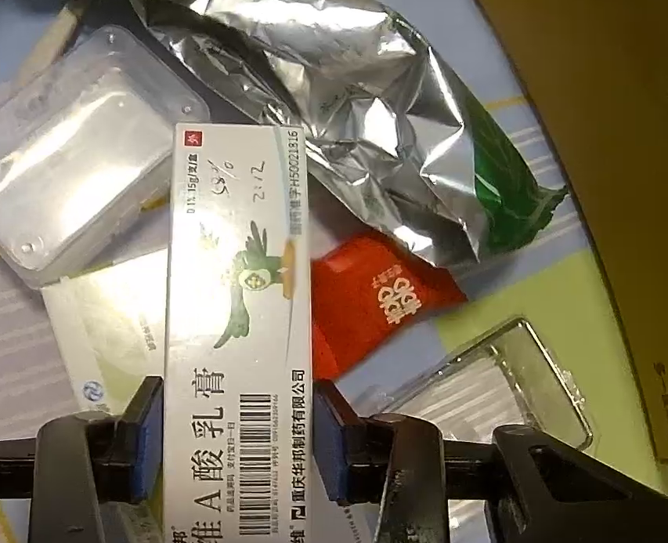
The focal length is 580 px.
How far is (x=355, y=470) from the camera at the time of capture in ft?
0.315

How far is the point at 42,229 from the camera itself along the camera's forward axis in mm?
183

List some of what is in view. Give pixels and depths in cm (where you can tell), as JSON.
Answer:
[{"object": "silver foil bag", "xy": [341, 87], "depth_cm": 19.3}, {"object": "clear plastic case", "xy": [67, 181]}, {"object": "red sachet", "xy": [380, 298], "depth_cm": 19.4}]

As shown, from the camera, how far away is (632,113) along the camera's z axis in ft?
0.652

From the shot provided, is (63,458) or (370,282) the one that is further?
(370,282)

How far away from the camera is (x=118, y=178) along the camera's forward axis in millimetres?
196

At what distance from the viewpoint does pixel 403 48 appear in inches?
7.50

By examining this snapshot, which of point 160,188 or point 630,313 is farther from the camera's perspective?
point 630,313

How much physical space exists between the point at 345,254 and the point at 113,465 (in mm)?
121

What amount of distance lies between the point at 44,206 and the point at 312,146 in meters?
0.096

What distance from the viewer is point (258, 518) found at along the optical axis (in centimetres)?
12.2

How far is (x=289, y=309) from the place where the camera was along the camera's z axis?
13.7 cm

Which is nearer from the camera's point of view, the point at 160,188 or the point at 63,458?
the point at 63,458

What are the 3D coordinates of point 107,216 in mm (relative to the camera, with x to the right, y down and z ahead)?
(-78, -19, 192)

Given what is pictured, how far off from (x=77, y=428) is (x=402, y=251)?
132mm

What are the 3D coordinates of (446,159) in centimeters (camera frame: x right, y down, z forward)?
(3.8, -3.6, 18.9)

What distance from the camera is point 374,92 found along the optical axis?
0.195 meters

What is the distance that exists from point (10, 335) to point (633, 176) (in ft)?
0.783
